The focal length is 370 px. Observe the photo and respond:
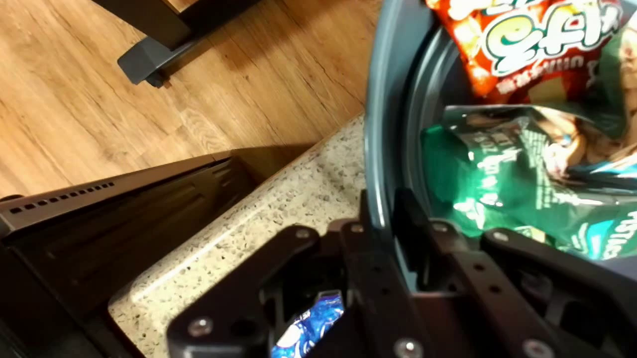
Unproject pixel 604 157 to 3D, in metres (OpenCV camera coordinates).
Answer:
(0.118, -0.009, 0.152)

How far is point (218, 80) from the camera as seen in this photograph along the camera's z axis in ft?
3.482

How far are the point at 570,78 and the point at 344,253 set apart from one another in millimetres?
139

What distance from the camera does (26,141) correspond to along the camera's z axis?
105.7 cm

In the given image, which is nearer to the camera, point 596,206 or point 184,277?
point 596,206

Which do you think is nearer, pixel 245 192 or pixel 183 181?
pixel 183 181

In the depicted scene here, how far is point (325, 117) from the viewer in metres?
1.080

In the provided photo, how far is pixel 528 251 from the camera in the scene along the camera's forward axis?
0.374 feet

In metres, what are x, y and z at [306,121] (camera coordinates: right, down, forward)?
(-0.041, -0.172, 1.081)

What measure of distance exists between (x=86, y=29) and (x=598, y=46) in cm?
121.7

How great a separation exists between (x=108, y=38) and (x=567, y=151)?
1188 millimetres

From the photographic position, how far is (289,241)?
0.388ft

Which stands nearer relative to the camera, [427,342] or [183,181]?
[427,342]

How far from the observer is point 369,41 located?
41.80 inches

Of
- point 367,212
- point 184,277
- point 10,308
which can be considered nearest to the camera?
point 367,212

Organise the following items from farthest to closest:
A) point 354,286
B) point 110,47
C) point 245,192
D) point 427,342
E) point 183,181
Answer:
point 110,47, point 245,192, point 183,181, point 354,286, point 427,342

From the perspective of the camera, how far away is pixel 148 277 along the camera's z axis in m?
0.257

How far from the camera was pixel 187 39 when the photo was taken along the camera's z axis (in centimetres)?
96.0

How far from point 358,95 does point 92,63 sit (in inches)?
30.09

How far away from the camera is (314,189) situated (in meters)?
0.254

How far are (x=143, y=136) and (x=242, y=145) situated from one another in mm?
287

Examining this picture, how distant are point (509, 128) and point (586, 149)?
33 mm

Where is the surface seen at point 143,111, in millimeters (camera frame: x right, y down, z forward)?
(-516, -198, 1061)
